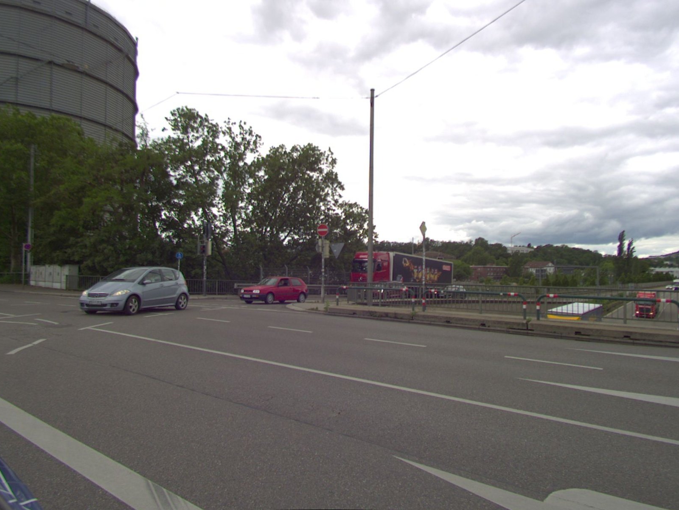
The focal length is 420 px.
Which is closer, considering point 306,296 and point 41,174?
point 306,296

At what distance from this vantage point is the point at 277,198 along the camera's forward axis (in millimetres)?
34683

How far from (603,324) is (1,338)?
13.6 m

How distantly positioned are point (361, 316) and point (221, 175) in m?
28.6

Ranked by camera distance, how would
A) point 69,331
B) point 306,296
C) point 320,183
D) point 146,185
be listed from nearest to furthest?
point 69,331, point 306,296, point 146,185, point 320,183

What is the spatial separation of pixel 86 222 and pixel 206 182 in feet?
33.4

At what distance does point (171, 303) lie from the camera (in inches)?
597

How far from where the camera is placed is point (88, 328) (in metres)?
9.96

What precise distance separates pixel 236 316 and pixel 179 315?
6.33 feet

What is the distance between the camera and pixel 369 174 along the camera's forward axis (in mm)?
23856

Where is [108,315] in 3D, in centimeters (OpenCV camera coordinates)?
(-738, 186, 1334)

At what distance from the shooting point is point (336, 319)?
13414 mm

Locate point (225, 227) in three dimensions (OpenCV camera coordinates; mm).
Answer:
(-9363, -2219, 34447)

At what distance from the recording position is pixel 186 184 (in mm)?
34093

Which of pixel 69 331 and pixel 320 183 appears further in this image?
pixel 320 183

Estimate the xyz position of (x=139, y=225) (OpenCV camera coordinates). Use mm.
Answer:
(-13990, -2002, 29289)

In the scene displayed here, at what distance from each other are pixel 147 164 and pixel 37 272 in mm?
12299

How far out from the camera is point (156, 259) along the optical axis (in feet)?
92.5

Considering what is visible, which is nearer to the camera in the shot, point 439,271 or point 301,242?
point 301,242

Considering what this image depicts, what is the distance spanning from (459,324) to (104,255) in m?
23.6

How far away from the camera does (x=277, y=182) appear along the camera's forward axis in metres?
35.8

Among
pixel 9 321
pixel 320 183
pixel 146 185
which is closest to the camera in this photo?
pixel 9 321

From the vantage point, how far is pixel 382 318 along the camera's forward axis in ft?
45.3
